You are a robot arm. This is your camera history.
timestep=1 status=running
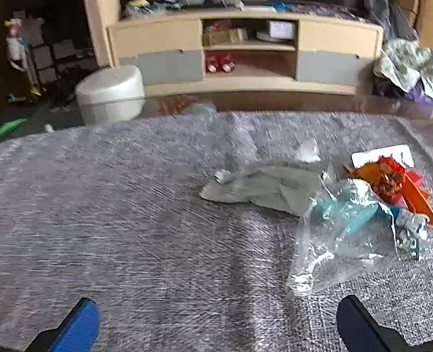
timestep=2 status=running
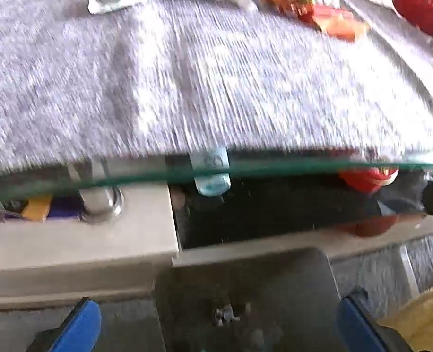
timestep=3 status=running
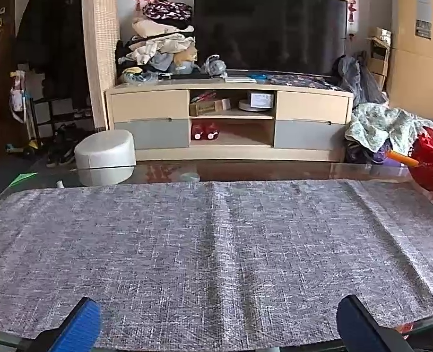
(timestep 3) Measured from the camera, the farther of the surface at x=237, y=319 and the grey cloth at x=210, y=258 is the grey cloth at x=210, y=258.
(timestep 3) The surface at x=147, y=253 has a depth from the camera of 41.0 centimetres.
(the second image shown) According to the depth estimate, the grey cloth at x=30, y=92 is 15.4 centimetres from the camera.
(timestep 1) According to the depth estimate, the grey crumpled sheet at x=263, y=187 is 28.8 centimetres from the camera.
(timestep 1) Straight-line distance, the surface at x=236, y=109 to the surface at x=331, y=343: 40.8 centimetres.
